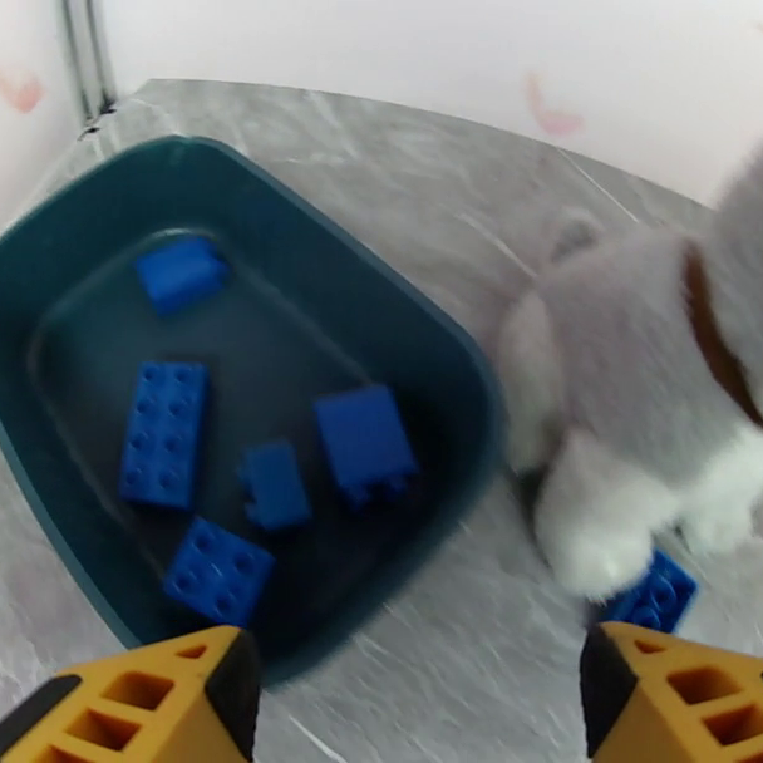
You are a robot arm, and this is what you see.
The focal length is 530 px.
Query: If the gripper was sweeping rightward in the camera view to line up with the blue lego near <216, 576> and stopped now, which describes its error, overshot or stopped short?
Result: Overshot.
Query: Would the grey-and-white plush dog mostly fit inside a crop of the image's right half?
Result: Yes.
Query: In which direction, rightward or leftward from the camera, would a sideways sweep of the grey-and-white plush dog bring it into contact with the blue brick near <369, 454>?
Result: Leftward.
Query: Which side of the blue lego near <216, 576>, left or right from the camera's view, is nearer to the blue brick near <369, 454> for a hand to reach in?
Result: Right.
